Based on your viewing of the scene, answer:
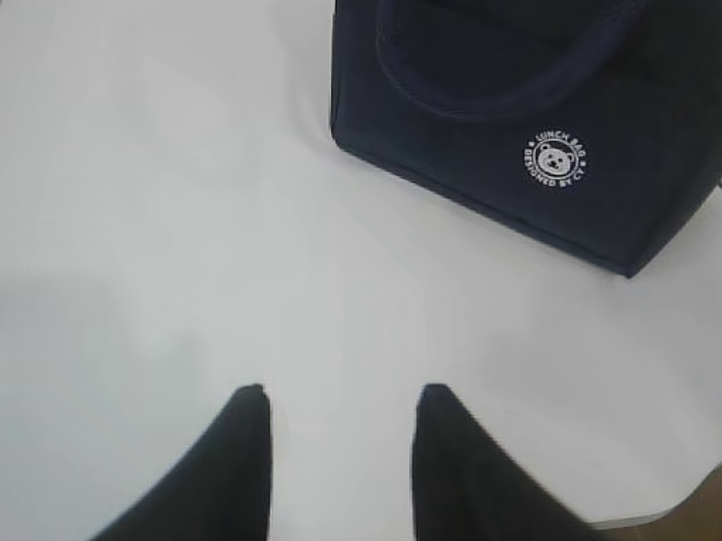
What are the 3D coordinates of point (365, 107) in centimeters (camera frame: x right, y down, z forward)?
(0.3, -10.4, 44.1)

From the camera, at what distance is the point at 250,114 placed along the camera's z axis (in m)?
0.51

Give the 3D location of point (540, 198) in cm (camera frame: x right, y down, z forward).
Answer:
(10.7, -4.3, 42.3)

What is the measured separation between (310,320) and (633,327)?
0.18 metres

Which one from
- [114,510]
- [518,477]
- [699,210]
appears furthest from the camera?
[699,210]

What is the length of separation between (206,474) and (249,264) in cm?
33.6

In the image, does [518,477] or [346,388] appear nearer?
[518,477]

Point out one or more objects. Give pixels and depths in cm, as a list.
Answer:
- lunch bag [556,90]: 35.2 cm

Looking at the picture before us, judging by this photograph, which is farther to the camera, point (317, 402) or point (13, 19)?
point (13, 19)

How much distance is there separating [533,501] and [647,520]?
293mm

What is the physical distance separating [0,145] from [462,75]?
0.32 meters

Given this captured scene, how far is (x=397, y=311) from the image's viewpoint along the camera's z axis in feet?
1.32

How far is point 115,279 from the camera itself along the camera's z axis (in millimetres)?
407

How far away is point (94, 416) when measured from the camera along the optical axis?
0.35m

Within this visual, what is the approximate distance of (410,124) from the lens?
1.420 ft

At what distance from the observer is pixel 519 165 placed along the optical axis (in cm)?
41.5

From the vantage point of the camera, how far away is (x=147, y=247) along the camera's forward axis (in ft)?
1.39

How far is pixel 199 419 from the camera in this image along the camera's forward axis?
14.01 inches
